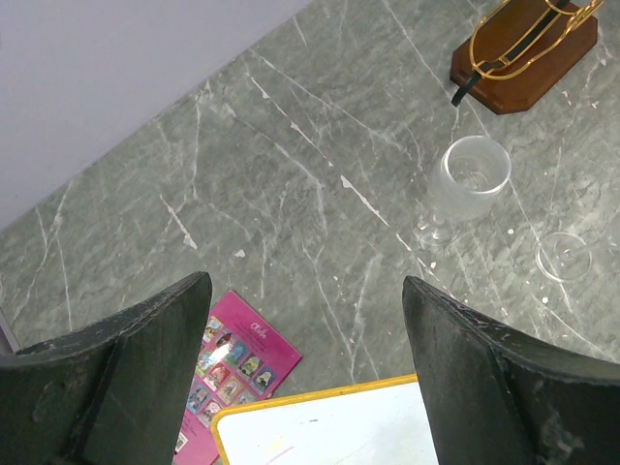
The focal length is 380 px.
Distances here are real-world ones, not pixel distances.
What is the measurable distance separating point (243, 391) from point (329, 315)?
0.144 m

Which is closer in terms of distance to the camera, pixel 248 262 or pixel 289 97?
pixel 248 262

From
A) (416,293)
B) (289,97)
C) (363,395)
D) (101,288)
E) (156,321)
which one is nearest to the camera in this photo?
(156,321)

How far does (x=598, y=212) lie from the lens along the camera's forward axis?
492 millimetres

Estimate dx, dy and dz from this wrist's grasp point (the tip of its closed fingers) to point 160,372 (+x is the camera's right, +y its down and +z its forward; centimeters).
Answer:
(-4.1, 1.8, -5.0)

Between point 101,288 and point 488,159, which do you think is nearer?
point 488,159

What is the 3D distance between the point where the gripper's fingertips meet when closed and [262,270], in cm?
37.6

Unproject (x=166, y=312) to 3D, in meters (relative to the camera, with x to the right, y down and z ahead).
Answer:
(-0.039, 0.021, 0.103)

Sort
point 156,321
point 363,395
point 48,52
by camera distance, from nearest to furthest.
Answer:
point 156,321 < point 363,395 < point 48,52

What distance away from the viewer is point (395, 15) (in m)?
0.604

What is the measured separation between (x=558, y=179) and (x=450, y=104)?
0.180m

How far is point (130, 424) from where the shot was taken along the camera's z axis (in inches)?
3.31

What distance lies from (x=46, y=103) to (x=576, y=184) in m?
0.702

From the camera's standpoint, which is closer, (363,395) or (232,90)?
(363,395)

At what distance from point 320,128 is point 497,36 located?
0.297 metres

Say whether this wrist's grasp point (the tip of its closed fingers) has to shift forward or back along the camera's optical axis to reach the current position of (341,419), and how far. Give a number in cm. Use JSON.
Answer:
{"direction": "forward", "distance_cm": 19.8}

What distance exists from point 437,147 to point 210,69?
1.222 feet

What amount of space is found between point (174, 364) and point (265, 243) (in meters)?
0.419

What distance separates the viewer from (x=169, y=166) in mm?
574

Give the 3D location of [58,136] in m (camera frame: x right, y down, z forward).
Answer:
(-0.348, -0.137, 0.521)

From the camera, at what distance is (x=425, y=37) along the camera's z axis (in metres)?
0.588

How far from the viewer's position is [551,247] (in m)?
0.487

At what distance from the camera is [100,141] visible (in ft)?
1.879

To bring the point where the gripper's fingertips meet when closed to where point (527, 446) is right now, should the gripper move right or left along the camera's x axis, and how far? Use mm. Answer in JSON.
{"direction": "right", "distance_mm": 37}

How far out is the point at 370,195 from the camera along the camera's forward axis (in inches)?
20.88

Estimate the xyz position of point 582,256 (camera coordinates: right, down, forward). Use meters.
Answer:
(0.350, 0.027, 0.480)

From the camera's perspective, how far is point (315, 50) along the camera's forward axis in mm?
601
